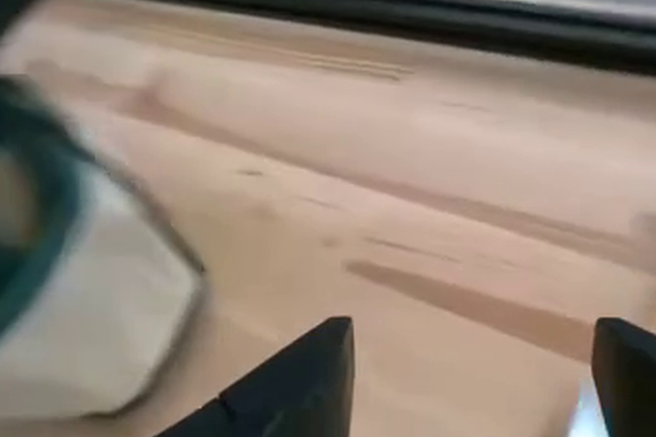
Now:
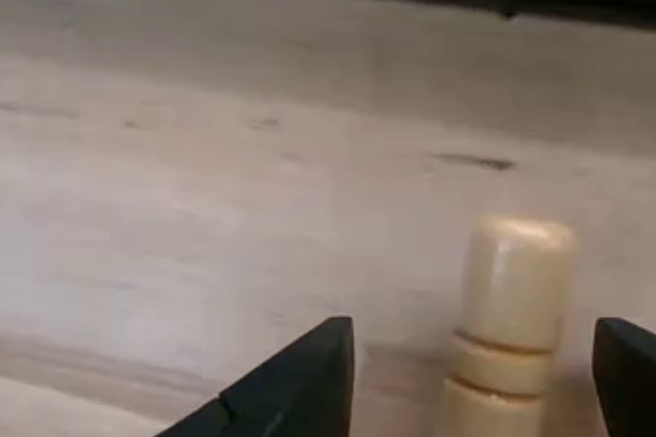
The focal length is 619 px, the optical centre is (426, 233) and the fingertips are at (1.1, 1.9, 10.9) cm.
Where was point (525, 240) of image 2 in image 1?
out of view
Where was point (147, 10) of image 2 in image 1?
[557, 78]
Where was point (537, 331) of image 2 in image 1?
out of view
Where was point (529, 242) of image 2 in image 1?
out of view
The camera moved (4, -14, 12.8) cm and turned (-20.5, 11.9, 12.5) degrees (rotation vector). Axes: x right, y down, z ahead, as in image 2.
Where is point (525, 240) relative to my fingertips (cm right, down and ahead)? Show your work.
In image 1: out of view, so can't triangulate
Depth ≈ 11.1 cm
Right of the camera = (x − centre x) × depth / focal length = (525 − 426) × 11.1 / 619 = 1.8 cm
Down from the camera = (y − centre y) × depth / focal length = (240 − 233) × 11.1 / 619 = 0.1 cm
Offset = (right, down, depth) − fingertips = (1.8, 0.1, 11.1) − (1.1, 1.9, 10.9) = (0.7, -1.8, 0.2) cm
Between the fingers? maybe
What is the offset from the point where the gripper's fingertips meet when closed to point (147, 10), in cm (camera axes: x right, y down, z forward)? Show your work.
In image 1: (557, 78)
Lens distortion: small
With the camera's turn undone = (557, 78) rotated by (20.5, -11.9, -12.5) degrees = (368, -202)
Disparity in x = 368 − 147 = 221 px
Pixels from centre = 368 − 426 = -58 px
Depth = (focal length × move right − pixels from centre × move ahead) / disparity = (619 × 4 − (-58) × 12.8) / 221 = (2476 − (-742.4)) / 221 = 3218.4 / 221 = 14.6 cm
Right of the camera = (x − centre x) × depth / focal length = (147 − 426) × 14.6 / 619 = -6.6 cm
Down from the camera = (y − centre y) × depth / focal length = (10 − 233) × 14.6 / 619 = -5.3 cm
Offset = (right, down, depth) − fingertips = (-6.6, -5.3, 14.6) − (1.1, 1.9, 10.9) = (-7.7, -7.2, 3.7) cm
Between the fingers? no
